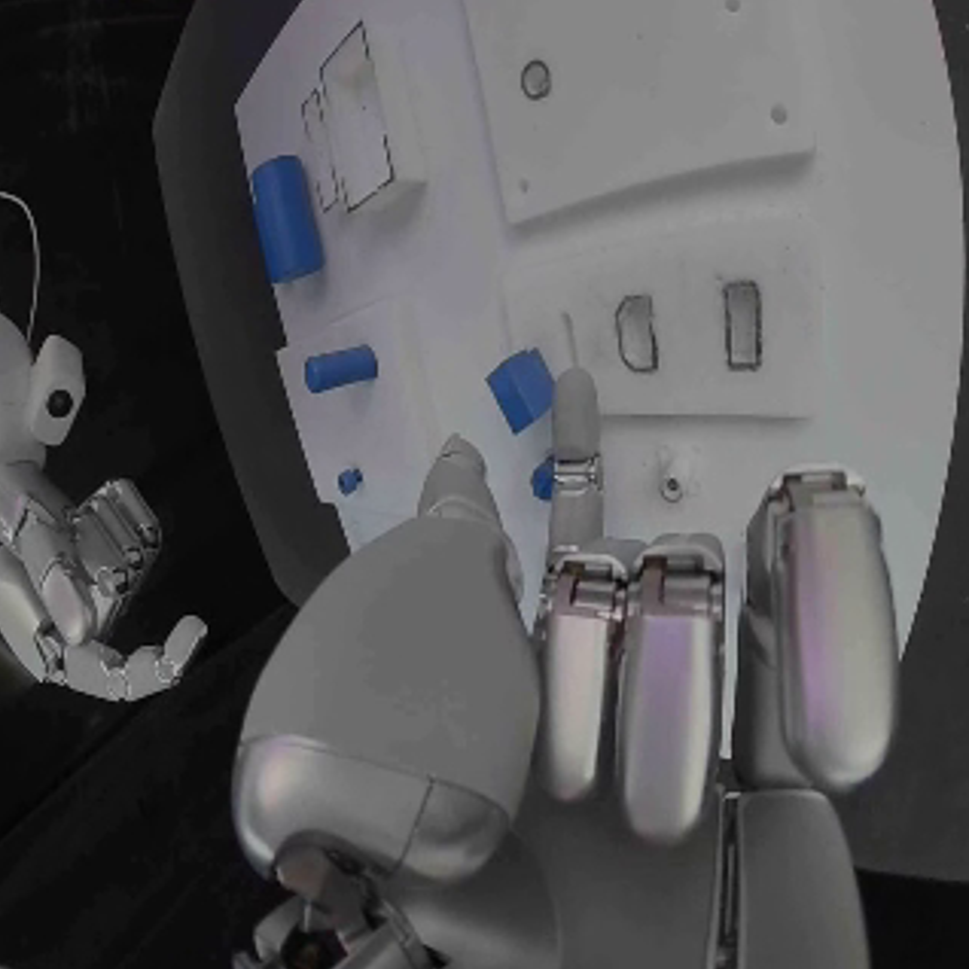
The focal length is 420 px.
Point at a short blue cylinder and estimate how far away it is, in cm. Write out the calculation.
Pixel: (291, 239)
Opposite edges: (271, 159), (298, 275)
Span in pixels = sqrt((298 - 271)^2 + (275 - 159)^2) = 119 px
Actual span ≈ 6.0 cm
Depth = focal length * actual span / span in pixels = 420 * 6.0 / 119 = 21.2 cm
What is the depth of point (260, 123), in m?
0.220
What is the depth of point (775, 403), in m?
0.121
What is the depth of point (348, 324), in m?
0.222
